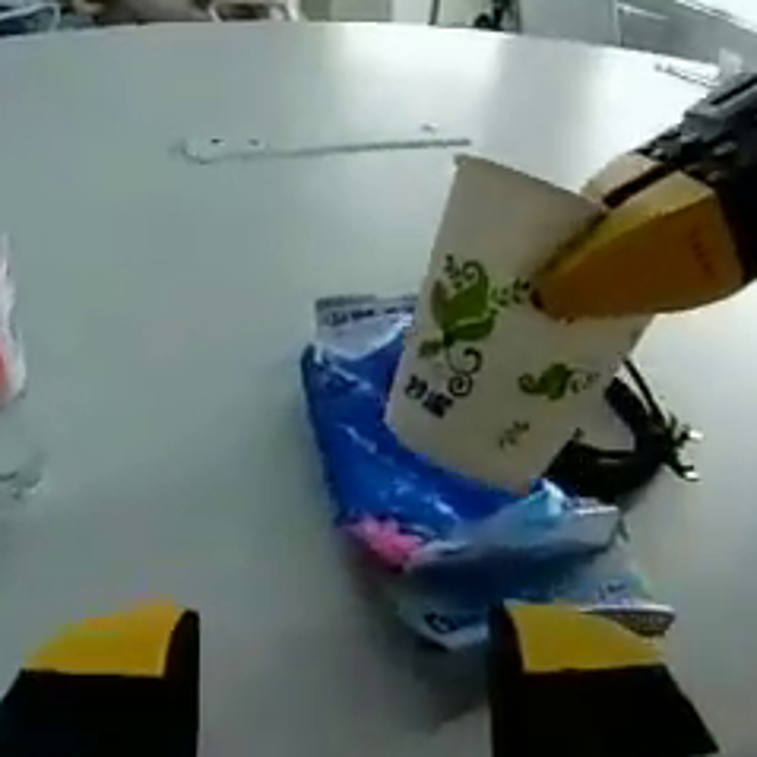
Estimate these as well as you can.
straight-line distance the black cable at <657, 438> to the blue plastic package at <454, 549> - 145 millimeters.
